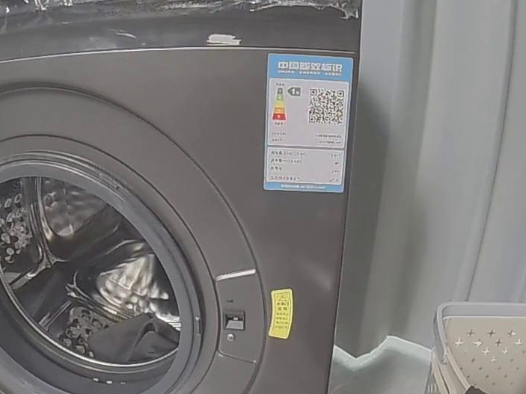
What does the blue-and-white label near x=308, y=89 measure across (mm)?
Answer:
about 66 millimeters
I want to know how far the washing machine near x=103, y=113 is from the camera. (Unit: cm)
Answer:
about 31.2 centimeters
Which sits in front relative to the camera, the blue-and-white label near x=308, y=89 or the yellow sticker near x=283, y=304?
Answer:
the blue-and-white label
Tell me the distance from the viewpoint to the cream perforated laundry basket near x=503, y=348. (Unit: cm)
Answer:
about 63.5 centimeters
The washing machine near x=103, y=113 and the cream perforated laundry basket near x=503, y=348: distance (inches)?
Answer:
about 28.5 inches
